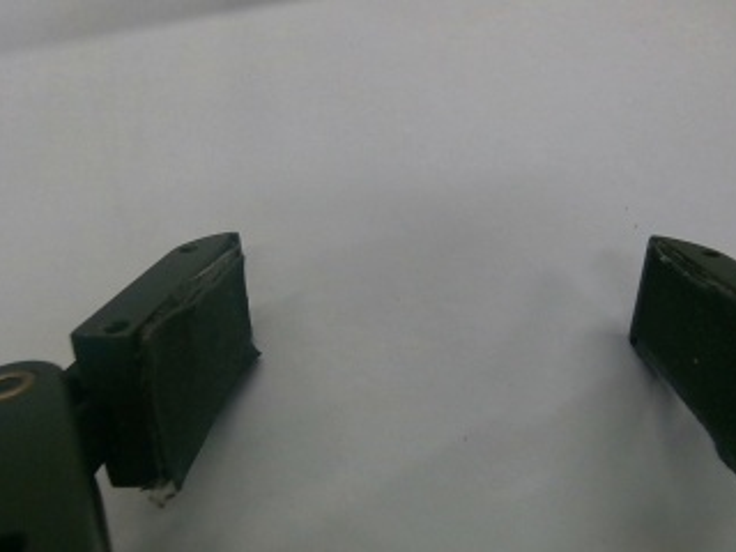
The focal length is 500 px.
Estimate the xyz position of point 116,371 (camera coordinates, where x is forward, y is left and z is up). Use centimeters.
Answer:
(6.5, 3.1, -1.2)

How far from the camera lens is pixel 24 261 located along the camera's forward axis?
10.9 cm

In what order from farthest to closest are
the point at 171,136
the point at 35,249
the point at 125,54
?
the point at 125,54
the point at 171,136
the point at 35,249

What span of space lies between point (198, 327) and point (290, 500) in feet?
0.12

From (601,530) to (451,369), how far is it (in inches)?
1.51

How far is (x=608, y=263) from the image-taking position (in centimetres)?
10.5

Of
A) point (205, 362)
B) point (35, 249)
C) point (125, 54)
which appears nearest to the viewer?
point (205, 362)

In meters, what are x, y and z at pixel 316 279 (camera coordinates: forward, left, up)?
(0.112, 0.011, -0.001)

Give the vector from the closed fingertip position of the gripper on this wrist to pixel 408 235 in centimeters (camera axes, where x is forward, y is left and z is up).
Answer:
(0.8, 1.0, 1.6)

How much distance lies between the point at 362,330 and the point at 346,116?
0.07 meters

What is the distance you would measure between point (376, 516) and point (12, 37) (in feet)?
0.61

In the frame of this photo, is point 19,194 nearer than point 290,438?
No

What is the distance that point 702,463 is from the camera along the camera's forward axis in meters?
0.08

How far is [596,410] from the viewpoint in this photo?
93 mm

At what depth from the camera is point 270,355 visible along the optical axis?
95 mm

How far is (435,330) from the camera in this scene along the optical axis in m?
0.10

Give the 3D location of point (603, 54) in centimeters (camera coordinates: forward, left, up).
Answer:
(15.6, -7.7, 7.3)

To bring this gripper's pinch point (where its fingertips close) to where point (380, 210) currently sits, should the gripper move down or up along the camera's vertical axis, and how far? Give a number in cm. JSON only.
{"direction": "up", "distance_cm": 2.3}

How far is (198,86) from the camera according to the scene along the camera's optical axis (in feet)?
0.50

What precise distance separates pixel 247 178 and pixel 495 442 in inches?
3.22

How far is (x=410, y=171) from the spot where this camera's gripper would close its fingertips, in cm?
3.9

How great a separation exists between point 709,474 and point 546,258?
53mm

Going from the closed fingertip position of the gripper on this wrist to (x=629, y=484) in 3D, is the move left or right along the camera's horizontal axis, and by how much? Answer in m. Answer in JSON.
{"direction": "right", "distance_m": 0.026}

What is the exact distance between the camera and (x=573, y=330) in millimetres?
101

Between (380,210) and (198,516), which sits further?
(380,210)

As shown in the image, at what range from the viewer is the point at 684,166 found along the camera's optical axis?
12.3cm

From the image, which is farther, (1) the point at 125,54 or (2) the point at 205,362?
(1) the point at 125,54
